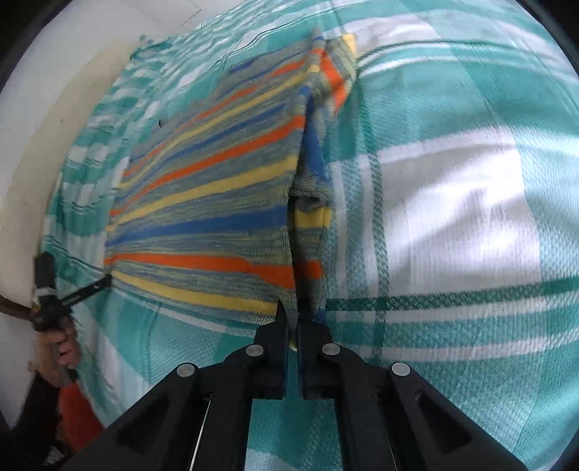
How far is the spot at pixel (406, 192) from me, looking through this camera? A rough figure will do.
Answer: 84 millimeters
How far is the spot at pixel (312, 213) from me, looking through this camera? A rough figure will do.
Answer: 105 millimeters
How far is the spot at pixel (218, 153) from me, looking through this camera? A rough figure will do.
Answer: 155 millimeters
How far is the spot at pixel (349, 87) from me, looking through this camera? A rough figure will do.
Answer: 114 millimeters
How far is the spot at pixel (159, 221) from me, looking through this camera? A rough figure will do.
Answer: 186 millimeters
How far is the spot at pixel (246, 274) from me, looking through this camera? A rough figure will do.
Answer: 120 millimeters
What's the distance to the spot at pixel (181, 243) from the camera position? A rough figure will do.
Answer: 158 millimeters
